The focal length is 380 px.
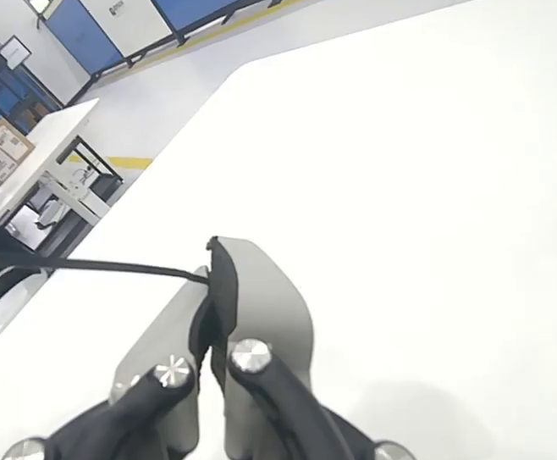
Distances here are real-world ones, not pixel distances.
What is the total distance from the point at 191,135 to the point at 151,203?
4.85 inches

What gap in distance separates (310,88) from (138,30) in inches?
156.29

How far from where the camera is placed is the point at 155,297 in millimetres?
337

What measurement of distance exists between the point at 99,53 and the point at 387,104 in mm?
4564

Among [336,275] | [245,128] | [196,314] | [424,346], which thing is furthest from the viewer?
[245,128]

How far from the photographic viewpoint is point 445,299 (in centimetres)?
21.1

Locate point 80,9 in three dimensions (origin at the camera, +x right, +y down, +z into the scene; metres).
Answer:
(-1.975, -2.152, 3.753)

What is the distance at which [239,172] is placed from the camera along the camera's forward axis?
1.315ft

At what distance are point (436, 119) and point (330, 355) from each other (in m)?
0.20

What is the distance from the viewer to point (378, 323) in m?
0.22

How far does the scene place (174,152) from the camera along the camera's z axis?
0.53 meters

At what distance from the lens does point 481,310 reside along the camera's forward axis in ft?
0.65

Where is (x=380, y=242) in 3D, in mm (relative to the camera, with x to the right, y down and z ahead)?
(65, 10, 258)

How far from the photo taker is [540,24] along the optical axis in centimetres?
31.7

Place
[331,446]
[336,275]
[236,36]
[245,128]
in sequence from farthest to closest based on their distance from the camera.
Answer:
[236,36] > [245,128] > [336,275] > [331,446]

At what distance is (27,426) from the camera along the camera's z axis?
0.31m

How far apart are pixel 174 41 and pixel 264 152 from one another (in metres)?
3.85

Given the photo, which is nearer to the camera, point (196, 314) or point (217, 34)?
point (196, 314)

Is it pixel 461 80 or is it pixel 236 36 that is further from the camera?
pixel 236 36

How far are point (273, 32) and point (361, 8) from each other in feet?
2.11

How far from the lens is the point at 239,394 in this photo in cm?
7.8

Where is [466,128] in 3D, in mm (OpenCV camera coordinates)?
(128, -68, 286)

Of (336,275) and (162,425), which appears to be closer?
(162,425)
